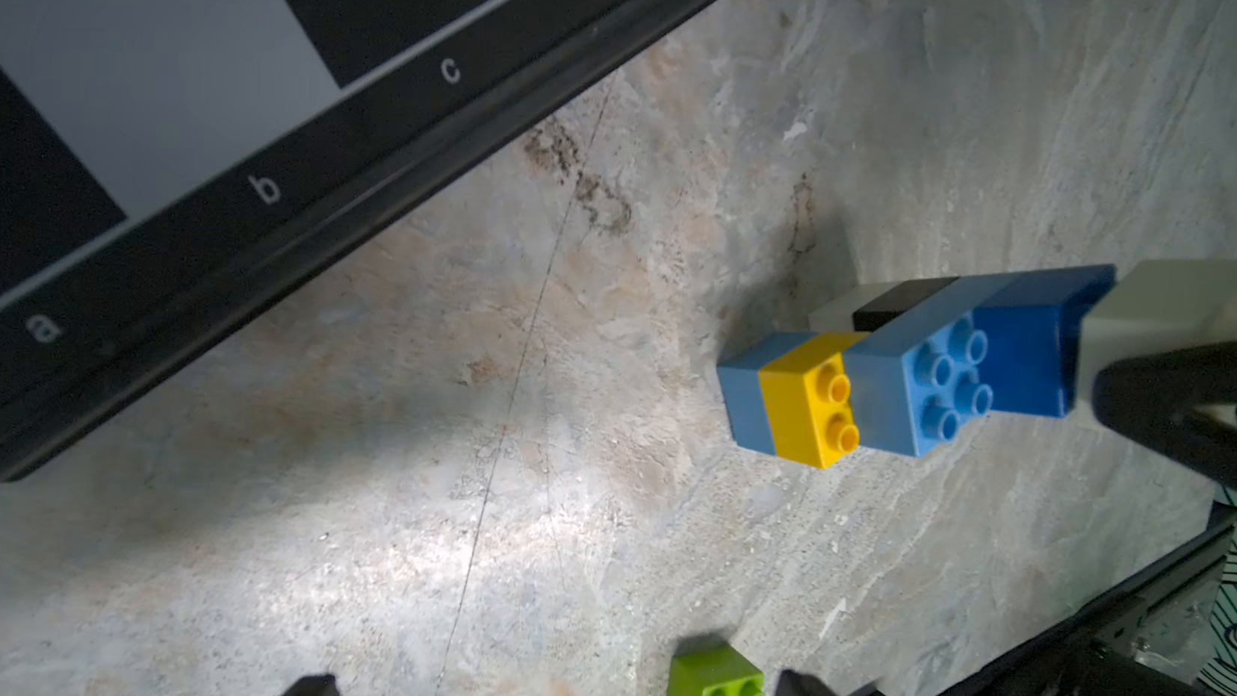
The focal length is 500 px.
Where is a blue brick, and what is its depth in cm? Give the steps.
Location: (1028, 319)
Edge pixels: (1042, 270), (1057, 417)
Size in pixels = sqrt((1057 - 1042)^2 + (417 - 270)^2) = 148 px
Actual size ≈ 4.4 cm
Distance = focal length * actual size / size in pixels = 500 * 4.4 / 148 = 14.9 cm
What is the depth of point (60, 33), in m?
0.073
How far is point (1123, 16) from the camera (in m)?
0.251
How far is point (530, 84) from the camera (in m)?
0.100
